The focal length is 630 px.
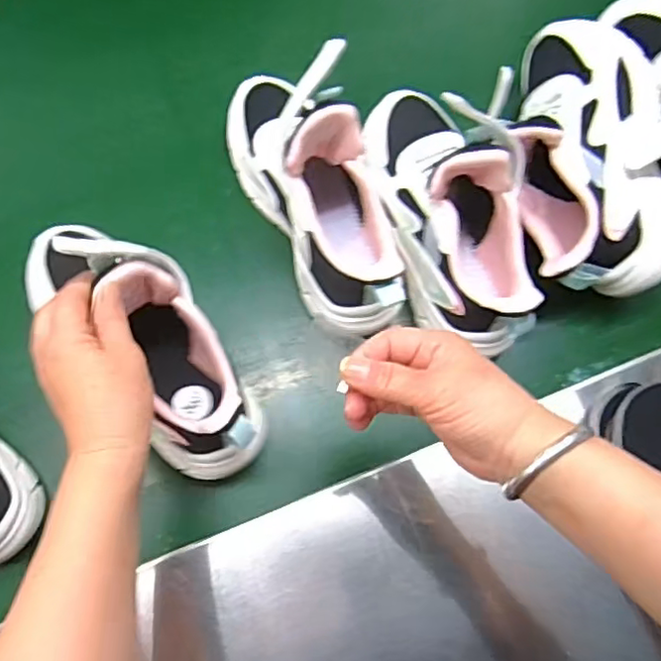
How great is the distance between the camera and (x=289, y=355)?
529 millimetres

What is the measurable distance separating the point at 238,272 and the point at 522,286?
23.3cm

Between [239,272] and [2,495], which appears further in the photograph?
[239,272]

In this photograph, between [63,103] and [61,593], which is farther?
[63,103]

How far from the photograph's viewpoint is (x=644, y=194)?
1.618ft

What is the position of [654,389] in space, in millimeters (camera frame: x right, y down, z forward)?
(229, 44, 464)

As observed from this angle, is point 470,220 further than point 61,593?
Yes

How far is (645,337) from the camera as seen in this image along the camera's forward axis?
1.788 feet

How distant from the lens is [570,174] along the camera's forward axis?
0.480 m

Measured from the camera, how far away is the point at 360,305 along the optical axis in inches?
19.00

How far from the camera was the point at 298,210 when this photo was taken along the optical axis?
0.460 m

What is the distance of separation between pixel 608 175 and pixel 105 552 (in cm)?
43.0

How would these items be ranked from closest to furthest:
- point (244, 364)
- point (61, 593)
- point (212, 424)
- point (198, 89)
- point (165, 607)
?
point (61, 593), point (212, 424), point (165, 607), point (244, 364), point (198, 89)

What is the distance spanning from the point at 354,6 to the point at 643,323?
1.290ft

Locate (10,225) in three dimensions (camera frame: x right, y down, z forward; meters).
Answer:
(-0.287, -0.093, 0.549)

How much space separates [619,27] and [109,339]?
1.561ft

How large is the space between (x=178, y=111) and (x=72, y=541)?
41.3 centimetres

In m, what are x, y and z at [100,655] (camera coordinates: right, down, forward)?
(-0.110, 0.155, 0.284)

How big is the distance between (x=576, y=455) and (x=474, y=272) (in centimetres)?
24.1

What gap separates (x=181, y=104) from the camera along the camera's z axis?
0.582m

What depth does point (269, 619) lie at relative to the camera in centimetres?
43.1

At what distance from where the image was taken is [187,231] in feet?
1.793

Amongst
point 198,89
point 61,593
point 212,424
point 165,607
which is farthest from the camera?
point 198,89
